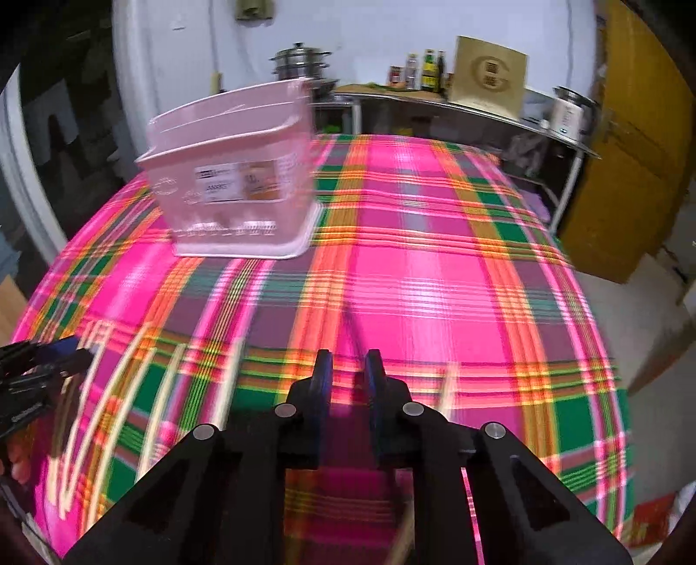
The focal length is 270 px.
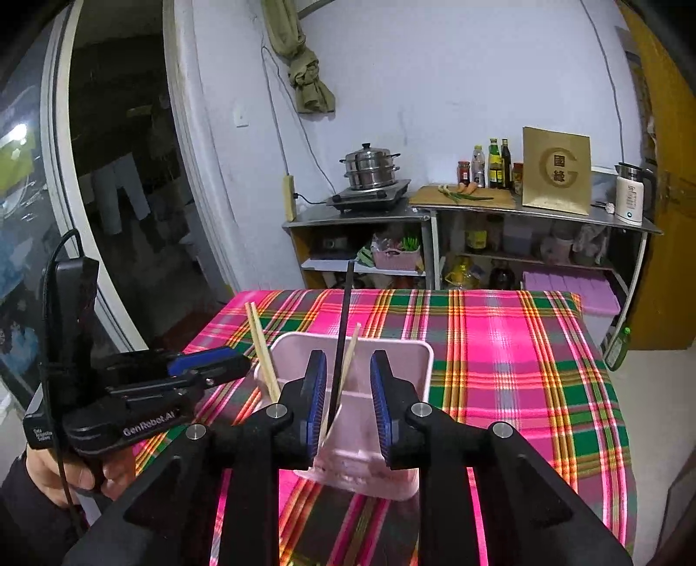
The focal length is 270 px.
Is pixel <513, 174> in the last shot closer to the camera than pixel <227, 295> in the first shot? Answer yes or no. no
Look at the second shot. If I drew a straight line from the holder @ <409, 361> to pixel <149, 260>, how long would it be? 296.3 centimetres
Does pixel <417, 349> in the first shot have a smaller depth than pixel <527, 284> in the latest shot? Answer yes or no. yes
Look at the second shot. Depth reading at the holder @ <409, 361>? 22.8 centimetres
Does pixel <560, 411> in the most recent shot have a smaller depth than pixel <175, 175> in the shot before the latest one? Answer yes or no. no
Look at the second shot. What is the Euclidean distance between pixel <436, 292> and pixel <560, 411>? 33.7 centimetres
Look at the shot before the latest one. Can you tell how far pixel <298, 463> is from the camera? 6.2 centimetres
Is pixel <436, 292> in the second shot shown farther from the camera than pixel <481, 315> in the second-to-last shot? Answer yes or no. yes
